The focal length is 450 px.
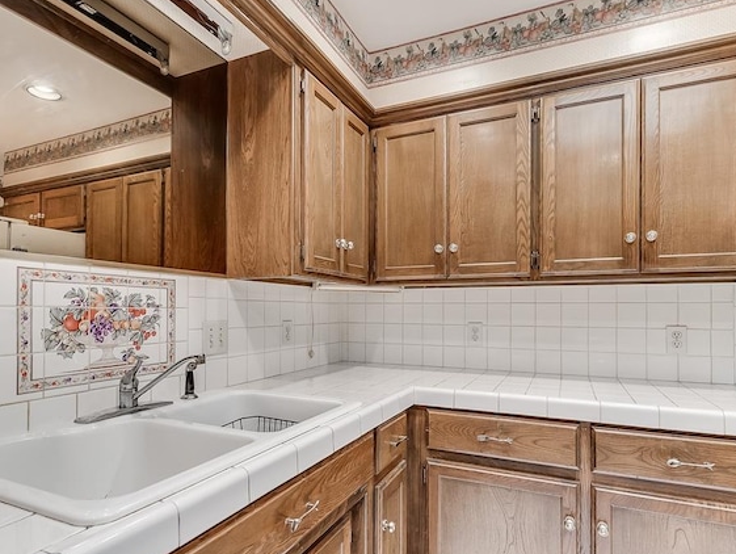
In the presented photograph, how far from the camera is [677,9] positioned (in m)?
1.72

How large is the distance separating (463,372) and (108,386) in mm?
1449

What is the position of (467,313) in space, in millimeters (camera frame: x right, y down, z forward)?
(489, 178, 2209)

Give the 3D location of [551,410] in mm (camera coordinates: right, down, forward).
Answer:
(612, 445, 1494)

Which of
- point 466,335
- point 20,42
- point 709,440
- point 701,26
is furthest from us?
point 466,335

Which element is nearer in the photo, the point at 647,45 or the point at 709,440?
the point at 709,440

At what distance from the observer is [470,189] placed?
6.38 feet

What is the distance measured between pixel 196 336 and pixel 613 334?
5.59 feet

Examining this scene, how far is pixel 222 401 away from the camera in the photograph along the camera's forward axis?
1476mm

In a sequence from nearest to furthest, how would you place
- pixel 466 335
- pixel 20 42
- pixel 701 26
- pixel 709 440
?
pixel 20 42, pixel 709 440, pixel 701 26, pixel 466 335

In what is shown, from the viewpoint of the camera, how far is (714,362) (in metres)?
1.80

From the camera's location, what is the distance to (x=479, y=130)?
194 cm

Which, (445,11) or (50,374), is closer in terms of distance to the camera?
(50,374)

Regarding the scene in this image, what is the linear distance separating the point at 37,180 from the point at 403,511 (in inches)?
60.3

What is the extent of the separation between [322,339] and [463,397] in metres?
0.91

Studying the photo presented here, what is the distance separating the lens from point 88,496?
1025mm

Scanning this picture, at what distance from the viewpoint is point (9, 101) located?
110 centimetres

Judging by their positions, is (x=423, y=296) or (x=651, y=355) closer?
(x=651, y=355)

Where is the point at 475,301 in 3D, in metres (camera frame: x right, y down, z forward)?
(0.52, 0.12, 2.20)

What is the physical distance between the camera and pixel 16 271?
3.47 feet

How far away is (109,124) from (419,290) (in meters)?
1.52

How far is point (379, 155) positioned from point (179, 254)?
3.43 feet

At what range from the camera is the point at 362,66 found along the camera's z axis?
2.18 meters
